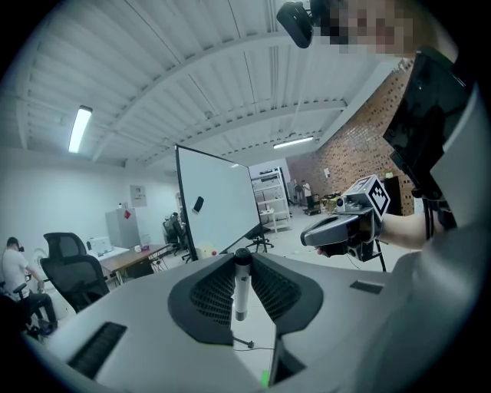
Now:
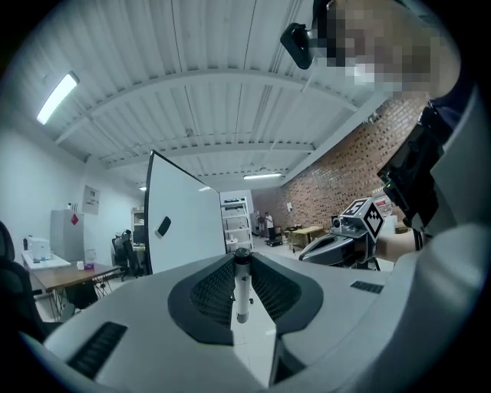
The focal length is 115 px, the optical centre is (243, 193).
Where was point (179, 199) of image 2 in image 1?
[209, 181]
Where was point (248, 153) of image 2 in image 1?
[273, 121]
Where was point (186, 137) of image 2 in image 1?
[207, 120]
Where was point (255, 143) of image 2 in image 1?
[278, 108]
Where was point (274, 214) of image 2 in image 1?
[311, 182]
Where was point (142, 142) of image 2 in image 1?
[169, 135]
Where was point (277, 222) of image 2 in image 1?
[315, 190]
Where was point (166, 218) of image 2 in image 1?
[199, 197]
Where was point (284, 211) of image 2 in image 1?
[321, 178]
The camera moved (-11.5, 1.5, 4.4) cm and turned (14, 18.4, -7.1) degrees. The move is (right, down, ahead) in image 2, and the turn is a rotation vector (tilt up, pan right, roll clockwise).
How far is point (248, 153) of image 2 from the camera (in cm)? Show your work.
Same point in image 1: (273, 121)
Lens distortion: too large to triangulate
Estimated depth ≈ 299.6 cm
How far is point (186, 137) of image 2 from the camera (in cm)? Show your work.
Same point in image 1: (207, 120)
Lens distortion: too large to triangulate
Estimated depth ≈ 206.8 cm
